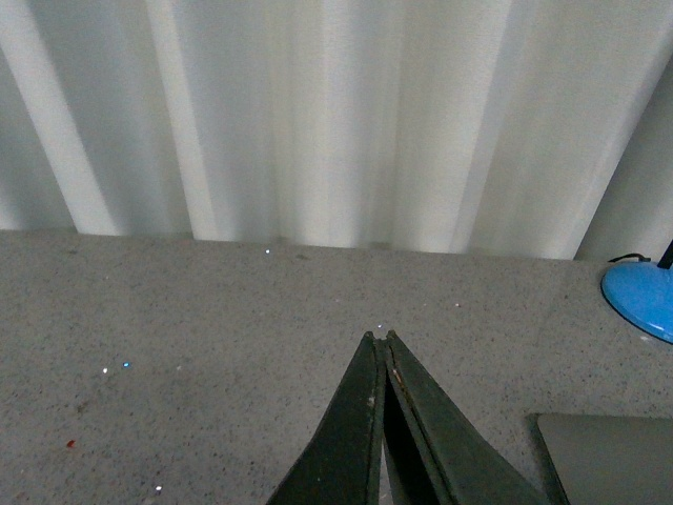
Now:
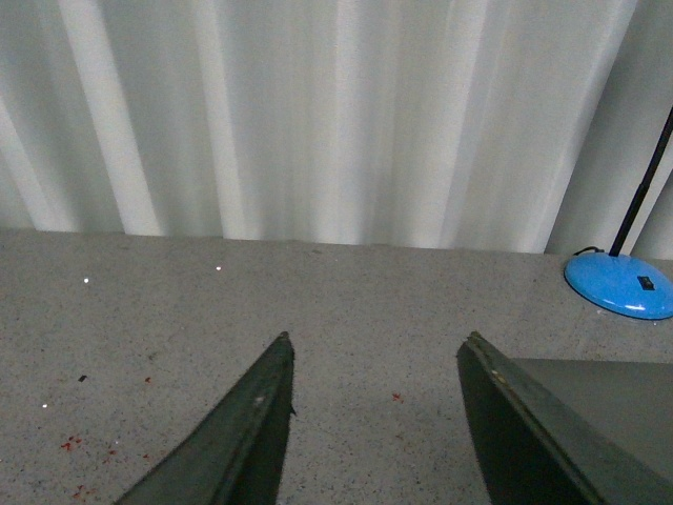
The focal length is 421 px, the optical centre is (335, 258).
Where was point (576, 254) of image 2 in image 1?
[613, 260]
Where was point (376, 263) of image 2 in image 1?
[374, 273]
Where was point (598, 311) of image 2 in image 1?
[645, 339]
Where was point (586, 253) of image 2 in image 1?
[627, 260]
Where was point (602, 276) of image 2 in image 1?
[647, 292]
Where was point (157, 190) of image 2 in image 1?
[110, 182]
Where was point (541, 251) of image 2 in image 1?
[570, 257]
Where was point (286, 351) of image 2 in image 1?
on the gripper
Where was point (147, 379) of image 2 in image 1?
[70, 443]
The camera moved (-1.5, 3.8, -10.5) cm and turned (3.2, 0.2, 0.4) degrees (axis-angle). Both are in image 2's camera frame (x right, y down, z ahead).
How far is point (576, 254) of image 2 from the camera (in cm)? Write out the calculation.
Match in image 1: (613, 260)
Lens distortion: small
With the camera's turn undone = (613, 260) rotated by (-3.2, -0.2, -0.4) degrees = (611, 282)
Parallax in x = 611 - 576 = 35 px
Pixels from centre = 611 - 335 = 276 px
Depth = (focal length * move right - pixels from centre * move ahead) / parallax = (421 * (-1.5) - 276 * (-10.5)) / 35 = (-631.5 - (-2898)) / 35 = 2266.5 / 35 = 64.8 cm
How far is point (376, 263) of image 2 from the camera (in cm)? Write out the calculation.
Match in image 1: (374, 273)
Lens distortion: small
With the camera's turn undone = (374, 273) rotated by (-3.2, -0.2, -0.4) degrees = (373, 296)
Parallax in y = 296 - 263 = 33 px
Pixels from centre = 296 - 258 = 38 px
Depth = (focal length * move down - pixels from centre * move ahead) / parallax = (421 * 3.8 - 38 * (-10.5)) / 33 = (1599.8 - (-399)) / 33 = 1998.8 / 33 = 60.6 cm
